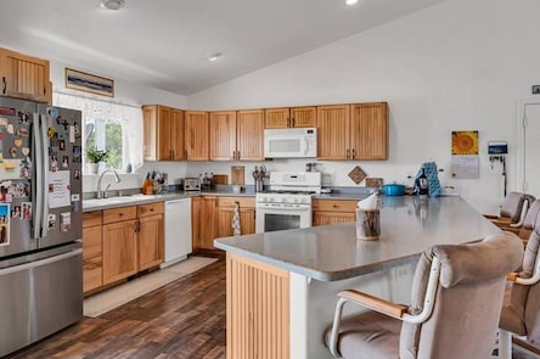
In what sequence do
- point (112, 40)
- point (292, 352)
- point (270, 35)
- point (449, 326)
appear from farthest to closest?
point (270, 35) → point (112, 40) → point (292, 352) → point (449, 326)

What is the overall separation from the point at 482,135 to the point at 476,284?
14.1 ft

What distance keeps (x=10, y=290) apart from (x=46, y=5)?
2.13m

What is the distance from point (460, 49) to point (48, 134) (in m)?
4.66

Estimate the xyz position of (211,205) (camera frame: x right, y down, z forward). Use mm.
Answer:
(-828, 355, 5801)

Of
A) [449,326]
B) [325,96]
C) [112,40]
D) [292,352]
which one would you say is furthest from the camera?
[325,96]

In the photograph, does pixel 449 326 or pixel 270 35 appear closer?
pixel 449 326

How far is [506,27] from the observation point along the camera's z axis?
4920mm

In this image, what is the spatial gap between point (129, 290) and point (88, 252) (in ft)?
2.04

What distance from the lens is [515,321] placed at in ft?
6.30

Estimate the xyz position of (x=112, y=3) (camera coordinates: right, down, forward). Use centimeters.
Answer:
(-127, -142, 329)

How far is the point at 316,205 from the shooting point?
5.24m

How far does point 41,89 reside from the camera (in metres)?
3.21

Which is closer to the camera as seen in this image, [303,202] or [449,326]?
[449,326]

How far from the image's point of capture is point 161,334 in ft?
10.2

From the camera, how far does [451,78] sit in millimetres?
5141

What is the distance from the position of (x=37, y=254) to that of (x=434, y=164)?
14.2ft

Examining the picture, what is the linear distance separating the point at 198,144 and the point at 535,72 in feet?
14.4

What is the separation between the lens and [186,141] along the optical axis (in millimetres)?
6057

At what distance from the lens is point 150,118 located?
5.41 metres

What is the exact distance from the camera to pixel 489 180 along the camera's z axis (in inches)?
199

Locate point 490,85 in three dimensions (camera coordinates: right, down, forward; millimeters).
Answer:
(2662, -1133, 5004)

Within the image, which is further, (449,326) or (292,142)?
(292,142)
